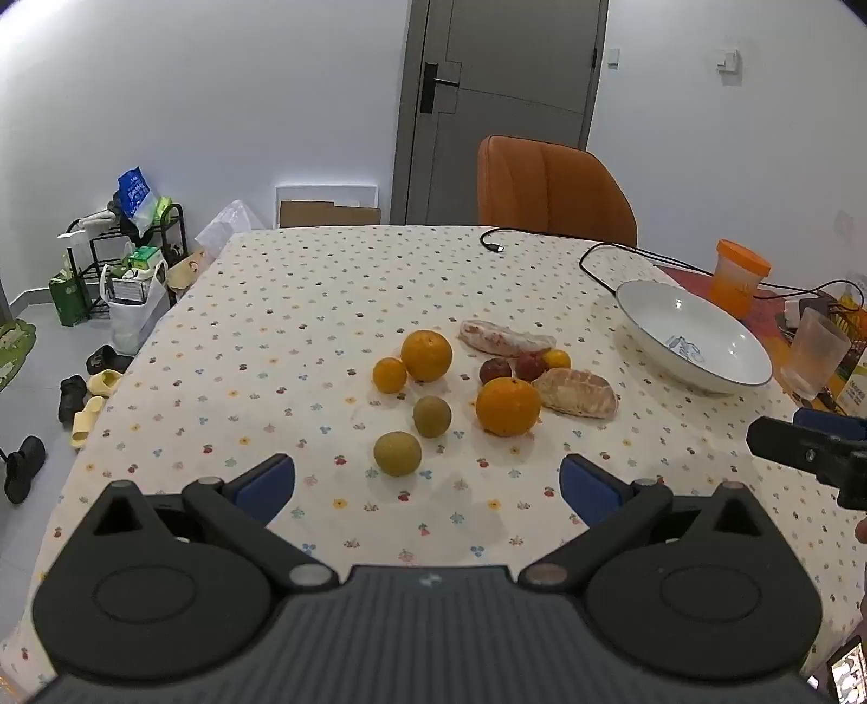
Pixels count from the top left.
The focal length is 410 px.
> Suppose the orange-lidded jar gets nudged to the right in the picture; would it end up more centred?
no
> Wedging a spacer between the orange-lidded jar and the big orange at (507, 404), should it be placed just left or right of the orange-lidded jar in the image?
left
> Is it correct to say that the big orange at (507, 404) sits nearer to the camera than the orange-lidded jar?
yes
